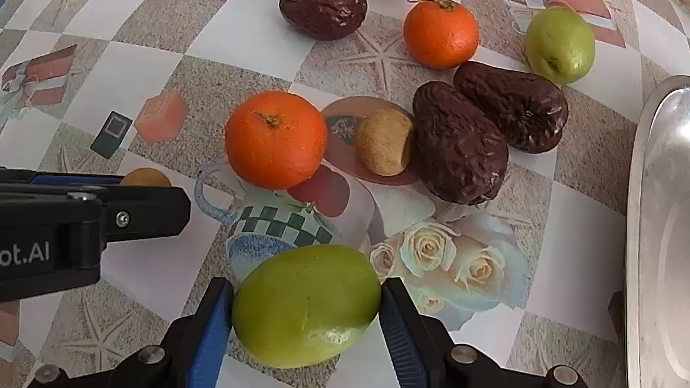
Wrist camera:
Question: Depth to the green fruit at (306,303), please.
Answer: 9.8 cm

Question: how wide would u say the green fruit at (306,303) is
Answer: 4.6 cm

